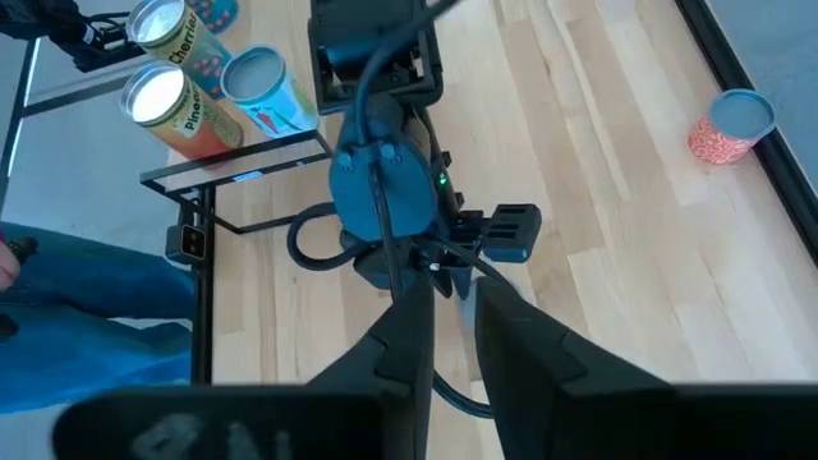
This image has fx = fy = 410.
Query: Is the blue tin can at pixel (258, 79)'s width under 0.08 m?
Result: yes
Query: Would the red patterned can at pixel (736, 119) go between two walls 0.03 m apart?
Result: no
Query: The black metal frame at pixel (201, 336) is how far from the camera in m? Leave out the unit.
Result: 0.558
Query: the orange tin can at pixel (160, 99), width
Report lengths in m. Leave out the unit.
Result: 0.061
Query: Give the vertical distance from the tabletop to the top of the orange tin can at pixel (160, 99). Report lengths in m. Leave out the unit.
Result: 0.251
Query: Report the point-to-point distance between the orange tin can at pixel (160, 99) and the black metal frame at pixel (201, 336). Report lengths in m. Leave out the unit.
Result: 0.327
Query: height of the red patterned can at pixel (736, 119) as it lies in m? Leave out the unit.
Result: 0.055
